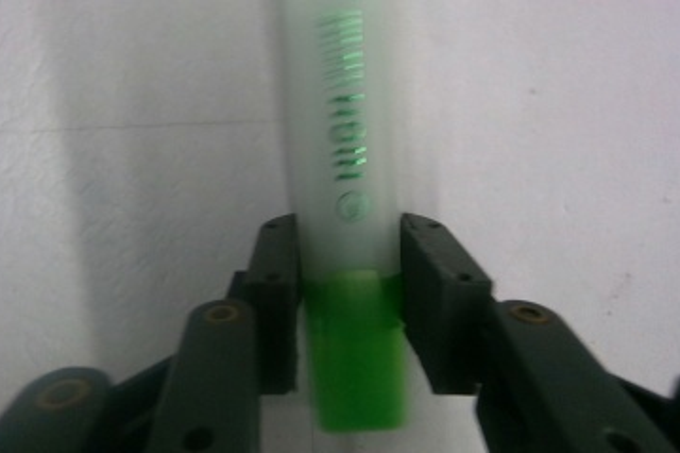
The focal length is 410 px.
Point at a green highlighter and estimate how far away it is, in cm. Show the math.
Position in the image: (339, 108)
Endpoints: (297, 217), (397, 210)
Size in pixels = √((397 − 297)² + (217 − 210)²) = 100 px
Real size ≈ 2.1 cm
Distance = focal length × real size ÷ size in pixels = 410 × 2.1 ÷ 100 = 8.6 cm
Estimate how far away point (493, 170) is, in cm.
10.5
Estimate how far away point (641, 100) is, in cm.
10.2
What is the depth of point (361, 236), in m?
0.08
